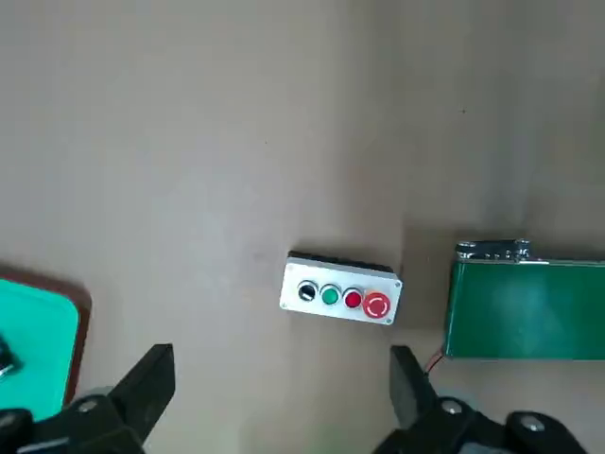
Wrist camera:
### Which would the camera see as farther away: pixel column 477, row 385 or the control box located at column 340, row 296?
Pixel column 477, row 385 lies farther out.

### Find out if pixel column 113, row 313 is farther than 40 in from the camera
No.

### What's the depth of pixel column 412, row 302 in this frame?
It's roughly 23.9 in from the lens.

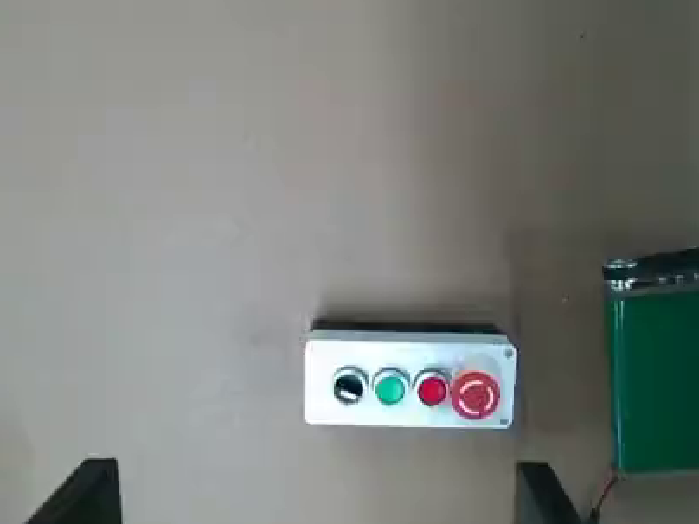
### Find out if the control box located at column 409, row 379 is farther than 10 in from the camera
Yes.

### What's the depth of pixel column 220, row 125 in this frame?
It's roughly 22.7 in from the lens.

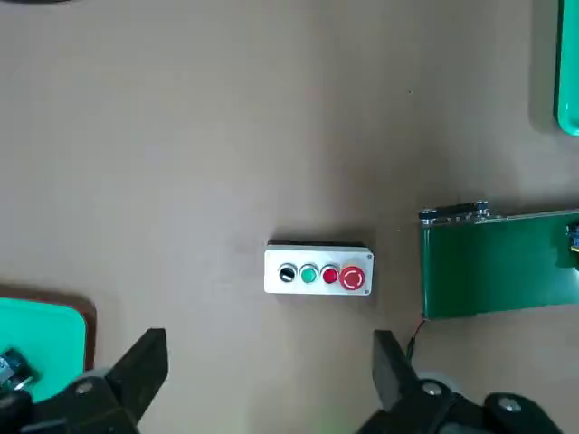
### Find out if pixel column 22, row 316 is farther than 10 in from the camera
Yes.

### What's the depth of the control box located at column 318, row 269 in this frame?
It's roughly 21.5 in from the lens.

